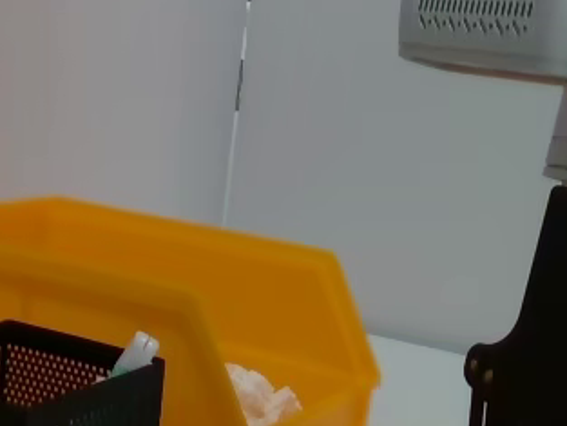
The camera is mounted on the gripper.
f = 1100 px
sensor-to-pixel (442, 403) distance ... 0.744 metres.
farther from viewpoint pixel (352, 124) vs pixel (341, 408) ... Pixel (352, 124).
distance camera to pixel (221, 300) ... 0.595 metres.
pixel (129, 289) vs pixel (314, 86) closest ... Pixel (129, 289).
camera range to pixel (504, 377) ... 0.412 metres.
